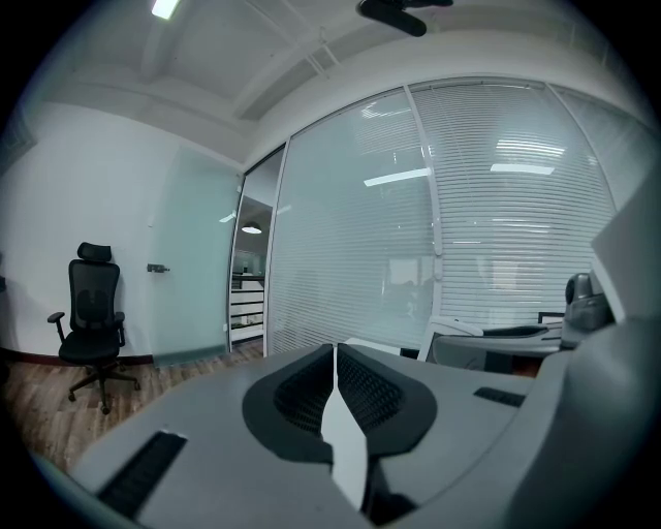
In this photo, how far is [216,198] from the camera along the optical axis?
1590 mm

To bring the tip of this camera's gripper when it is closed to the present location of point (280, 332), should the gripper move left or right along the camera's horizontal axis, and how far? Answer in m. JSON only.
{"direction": "left", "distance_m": 0.416}

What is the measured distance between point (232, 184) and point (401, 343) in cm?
246.6

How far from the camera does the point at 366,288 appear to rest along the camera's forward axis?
787mm

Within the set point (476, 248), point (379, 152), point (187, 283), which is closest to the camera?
point (476, 248)

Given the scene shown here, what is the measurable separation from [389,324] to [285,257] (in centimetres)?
84.2

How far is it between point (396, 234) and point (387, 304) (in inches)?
13.56

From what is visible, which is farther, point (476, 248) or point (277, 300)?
point (277, 300)

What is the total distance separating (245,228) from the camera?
6.750 ft

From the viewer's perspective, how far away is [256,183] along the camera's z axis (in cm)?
197.4

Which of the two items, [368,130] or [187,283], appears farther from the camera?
[187,283]

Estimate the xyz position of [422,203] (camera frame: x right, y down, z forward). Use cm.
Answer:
(42.9, -30.0, 65.3)

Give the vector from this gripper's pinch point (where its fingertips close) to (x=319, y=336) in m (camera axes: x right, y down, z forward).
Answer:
(-0.089, 0.389, 0.817)

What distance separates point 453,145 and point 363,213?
0.625 metres

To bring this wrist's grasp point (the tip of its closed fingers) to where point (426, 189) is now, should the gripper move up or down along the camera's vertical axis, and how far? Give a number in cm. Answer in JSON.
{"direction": "up", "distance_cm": 42.3}

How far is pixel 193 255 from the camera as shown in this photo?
1432 millimetres

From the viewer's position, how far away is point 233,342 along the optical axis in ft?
6.293

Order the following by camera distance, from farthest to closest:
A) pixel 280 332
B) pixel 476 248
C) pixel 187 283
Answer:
pixel 187 283 > pixel 280 332 > pixel 476 248

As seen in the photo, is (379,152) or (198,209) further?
(198,209)

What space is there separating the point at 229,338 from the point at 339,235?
6.799 feet

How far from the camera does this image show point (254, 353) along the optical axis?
1868mm

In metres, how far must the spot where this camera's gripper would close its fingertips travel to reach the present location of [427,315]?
0.675

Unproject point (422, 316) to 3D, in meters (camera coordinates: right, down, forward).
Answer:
(0.406, 0.229, 0.627)

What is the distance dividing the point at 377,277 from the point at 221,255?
190.0 centimetres

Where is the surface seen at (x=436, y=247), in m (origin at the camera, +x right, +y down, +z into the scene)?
(0.453, -0.081, 0.606)

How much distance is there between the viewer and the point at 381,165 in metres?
0.774

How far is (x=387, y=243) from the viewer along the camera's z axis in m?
0.740
